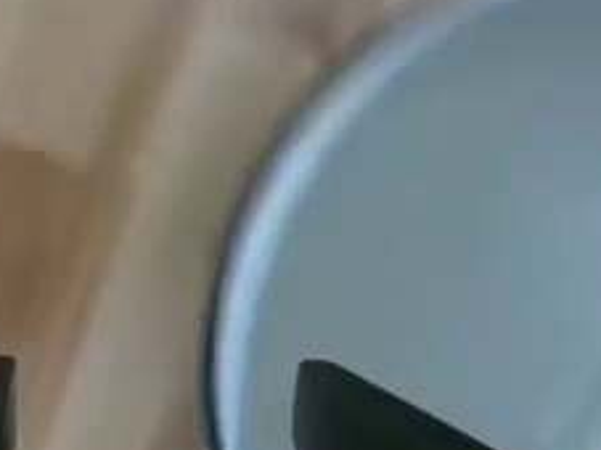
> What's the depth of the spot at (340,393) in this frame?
10 centimeters
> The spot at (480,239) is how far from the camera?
23 centimeters
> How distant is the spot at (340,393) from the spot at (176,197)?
14 centimeters
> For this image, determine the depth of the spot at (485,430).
24 centimeters
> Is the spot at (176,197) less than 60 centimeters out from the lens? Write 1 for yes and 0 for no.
1
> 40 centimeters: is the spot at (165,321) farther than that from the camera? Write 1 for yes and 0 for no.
0
